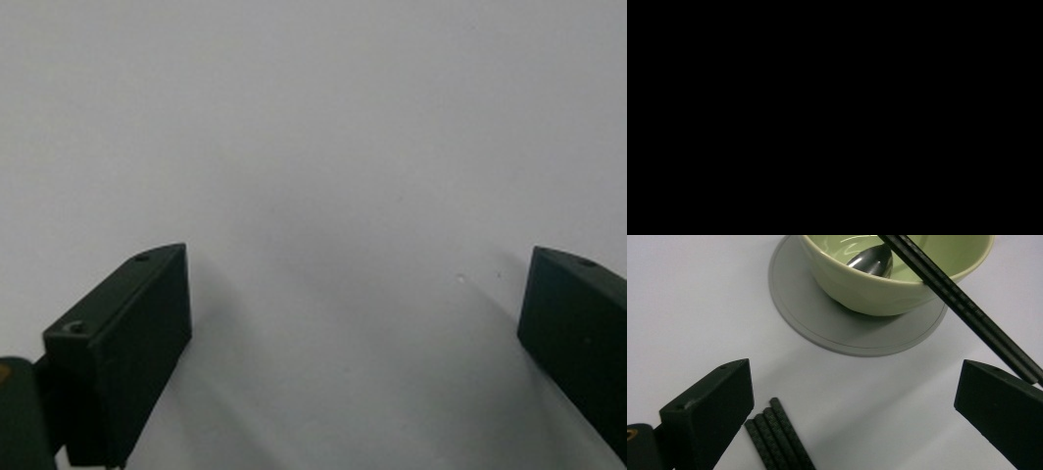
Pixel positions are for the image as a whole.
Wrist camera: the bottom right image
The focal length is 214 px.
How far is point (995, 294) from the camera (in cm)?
19.7
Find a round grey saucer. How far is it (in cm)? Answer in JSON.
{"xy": [817, 328], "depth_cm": 16.5}
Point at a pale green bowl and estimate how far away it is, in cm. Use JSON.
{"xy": [862, 290], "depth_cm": 11.8}
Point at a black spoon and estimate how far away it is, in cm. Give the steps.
Position in the image: (872, 260)
Edges: (857, 254), (891, 262)
Span in pixels = √((891 - 857)² + (262 - 254)²) = 35 px
Actual span ≈ 2.6 cm
Depth = focal length · actual span / span in pixels = 214 · 2.6 / 35 = 15.9 cm
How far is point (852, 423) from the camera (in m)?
0.143
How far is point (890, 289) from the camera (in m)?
0.109
